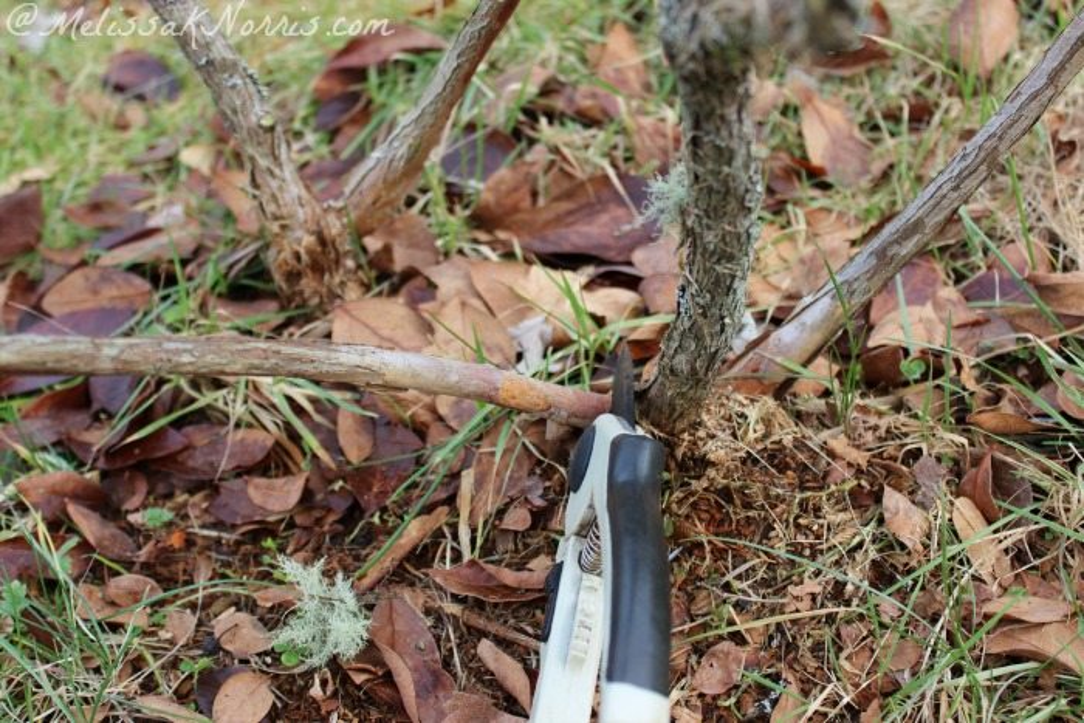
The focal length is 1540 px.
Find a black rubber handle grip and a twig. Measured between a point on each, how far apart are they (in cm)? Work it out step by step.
Black rubber handle grip: pixel (637, 565), depth ≈ 51.7 cm
Twig: pixel (487, 624), depth ≈ 66.7 cm
Gap in the image plane ≈ 7.2 cm
Depth gap = 66.7 - 51.7 = 15.0 cm
Total distance = √(gap in the image plane² + depth gap²) = √(7.2² + 15.0²) = 16.6 cm
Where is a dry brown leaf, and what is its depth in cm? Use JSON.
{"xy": [587, 220], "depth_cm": 79.3}
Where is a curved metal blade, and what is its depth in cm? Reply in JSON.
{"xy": [624, 389], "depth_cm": 61.8}
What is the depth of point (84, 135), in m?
0.955
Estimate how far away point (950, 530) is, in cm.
65.7
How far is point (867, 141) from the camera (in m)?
0.836
